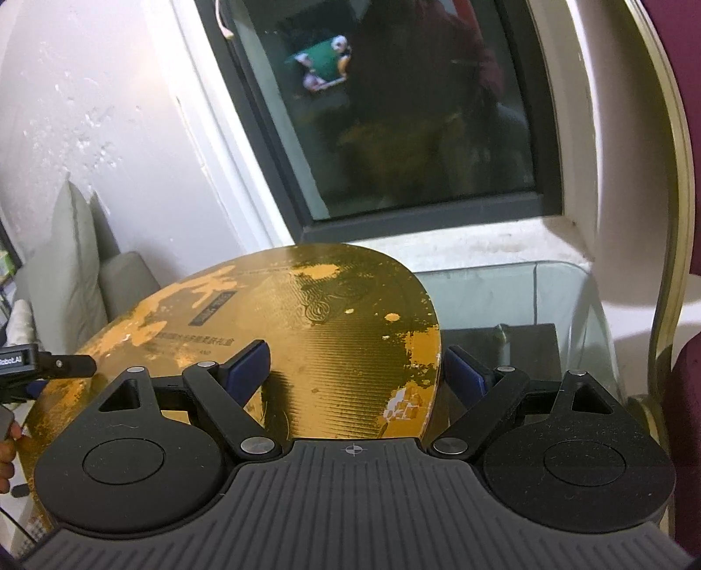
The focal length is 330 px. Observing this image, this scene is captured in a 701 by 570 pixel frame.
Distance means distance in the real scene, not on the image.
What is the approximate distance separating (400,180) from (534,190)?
0.217 metres

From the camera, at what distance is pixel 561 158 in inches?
14.89

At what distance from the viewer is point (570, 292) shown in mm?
343

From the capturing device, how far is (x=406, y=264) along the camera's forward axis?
49.4cm

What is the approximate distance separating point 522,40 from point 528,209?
25.6 cm

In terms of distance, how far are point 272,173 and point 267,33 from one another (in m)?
0.254

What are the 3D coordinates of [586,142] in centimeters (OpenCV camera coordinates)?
(26.8, -16.0, 29.1)

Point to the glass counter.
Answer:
(517, 293)

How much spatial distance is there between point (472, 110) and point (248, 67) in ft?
1.207

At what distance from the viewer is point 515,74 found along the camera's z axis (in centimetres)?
35.0

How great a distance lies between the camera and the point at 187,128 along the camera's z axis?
42.0 cm

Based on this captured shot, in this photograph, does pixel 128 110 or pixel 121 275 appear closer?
pixel 128 110

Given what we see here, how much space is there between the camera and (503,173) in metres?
0.447

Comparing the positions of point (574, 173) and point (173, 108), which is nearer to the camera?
point (574, 173)

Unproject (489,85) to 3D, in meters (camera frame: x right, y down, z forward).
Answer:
(0.184, -0.270, 0.374)

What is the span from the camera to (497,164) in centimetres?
44.4

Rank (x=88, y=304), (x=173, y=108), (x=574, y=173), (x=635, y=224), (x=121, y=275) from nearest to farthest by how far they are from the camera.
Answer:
(x=635, y=224) < (x=574, y=173) < (x=173, y=108) < (x=88, y=304) < (x=121, y=275)

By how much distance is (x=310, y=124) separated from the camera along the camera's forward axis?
0.495m
